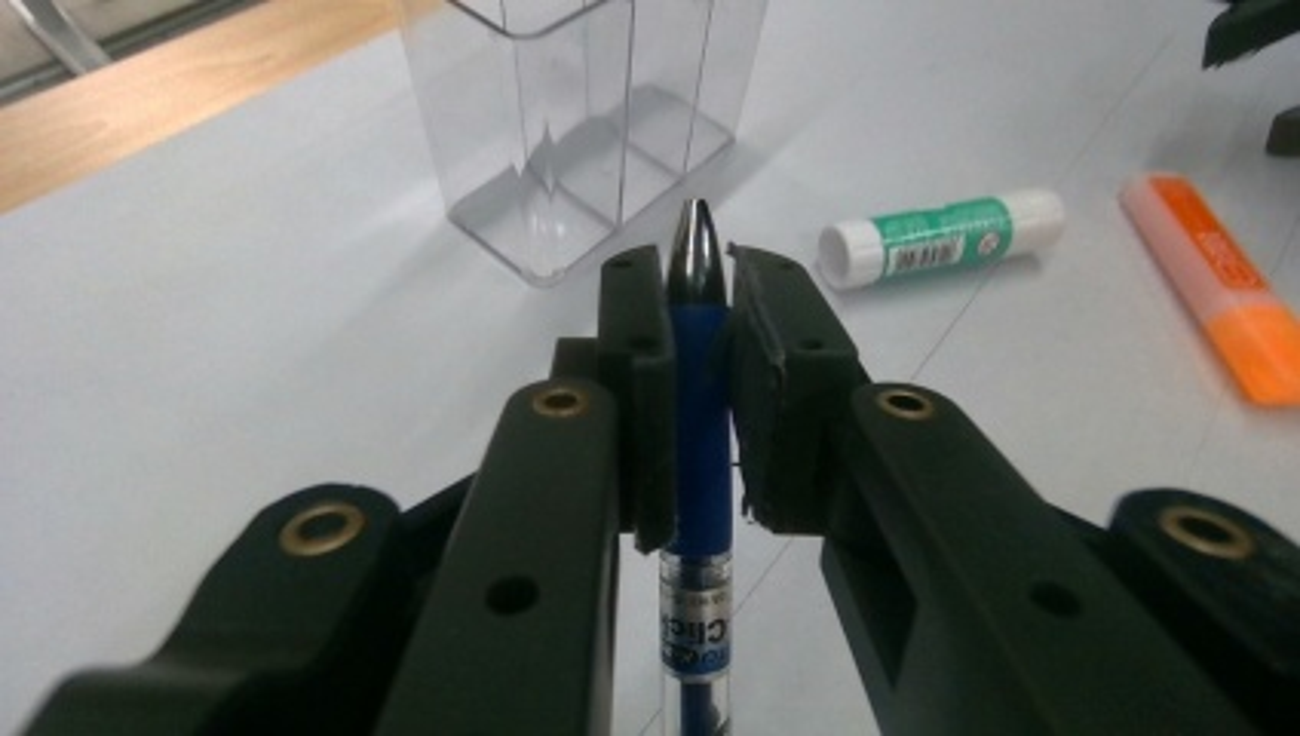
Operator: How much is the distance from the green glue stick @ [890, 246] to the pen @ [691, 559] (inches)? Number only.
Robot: 7.4
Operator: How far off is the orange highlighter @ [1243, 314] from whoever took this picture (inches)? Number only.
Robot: 9.7
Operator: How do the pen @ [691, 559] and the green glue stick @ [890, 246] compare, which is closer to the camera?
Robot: pen
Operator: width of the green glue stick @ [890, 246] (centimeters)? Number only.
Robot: 2.3
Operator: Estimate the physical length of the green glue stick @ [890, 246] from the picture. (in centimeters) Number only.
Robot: 9.8
